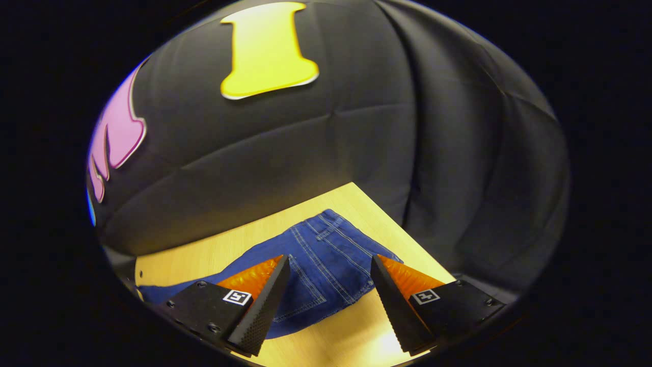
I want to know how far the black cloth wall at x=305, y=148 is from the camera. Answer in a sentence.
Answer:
Its depth is about 264 millimetres.
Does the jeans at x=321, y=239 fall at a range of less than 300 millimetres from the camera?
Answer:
Yes.
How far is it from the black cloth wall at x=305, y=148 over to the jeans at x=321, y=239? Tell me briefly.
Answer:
Roughly 168 millimetres in a straight line.
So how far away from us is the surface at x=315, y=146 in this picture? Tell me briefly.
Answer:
270 millimetres, roughly.
